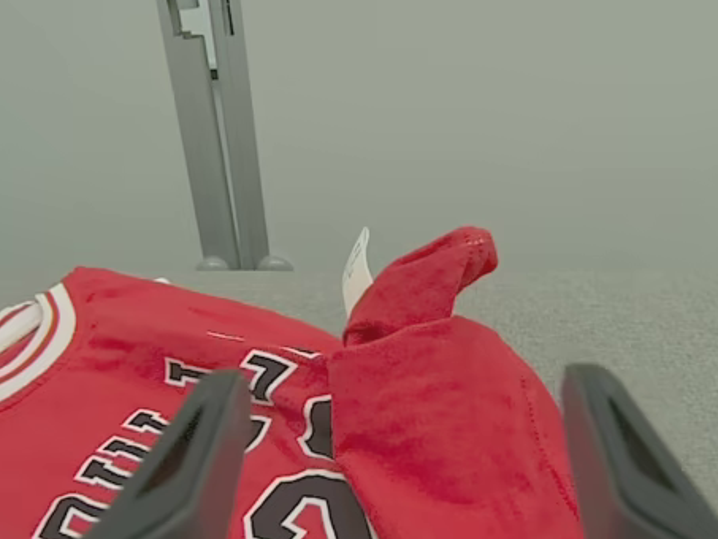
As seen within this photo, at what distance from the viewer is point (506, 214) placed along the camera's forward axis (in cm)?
79.6

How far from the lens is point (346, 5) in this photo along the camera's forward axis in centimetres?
73.1

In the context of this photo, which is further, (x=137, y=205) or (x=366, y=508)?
(x=137, y=205)

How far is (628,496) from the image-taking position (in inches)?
3.21

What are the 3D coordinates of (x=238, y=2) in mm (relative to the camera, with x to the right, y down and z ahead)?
(-110, -245, 739)

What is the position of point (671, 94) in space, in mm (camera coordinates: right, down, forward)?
(294, -164, 737)

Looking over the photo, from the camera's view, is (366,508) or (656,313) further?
(656,313)

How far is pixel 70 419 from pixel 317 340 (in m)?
0.11

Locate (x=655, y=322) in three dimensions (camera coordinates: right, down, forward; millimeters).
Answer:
(158, 29, 409)

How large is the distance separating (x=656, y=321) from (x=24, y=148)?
2.168 ft

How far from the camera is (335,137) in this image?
782 millimetres

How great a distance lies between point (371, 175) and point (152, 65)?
23.6 cm

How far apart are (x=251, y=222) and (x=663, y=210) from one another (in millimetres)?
422

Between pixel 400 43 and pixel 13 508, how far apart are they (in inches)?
22.41

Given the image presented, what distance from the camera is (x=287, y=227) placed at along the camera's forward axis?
0.83 metres

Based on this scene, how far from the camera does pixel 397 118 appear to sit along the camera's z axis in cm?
76.8

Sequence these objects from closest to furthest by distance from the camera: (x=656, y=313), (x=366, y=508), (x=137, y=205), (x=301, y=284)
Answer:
(x=366, y=508) → (x=656, y=313) → (x=301, y=284) → (x=137, y=205)

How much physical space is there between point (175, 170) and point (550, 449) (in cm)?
61.6

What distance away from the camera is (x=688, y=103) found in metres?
0.74

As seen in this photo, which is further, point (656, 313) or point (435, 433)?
point (656, 313)

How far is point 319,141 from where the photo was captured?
78.5 cm

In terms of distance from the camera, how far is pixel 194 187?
0.82 metres

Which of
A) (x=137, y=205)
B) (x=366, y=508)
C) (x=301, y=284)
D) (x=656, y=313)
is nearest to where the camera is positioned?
(x=366, y=508)
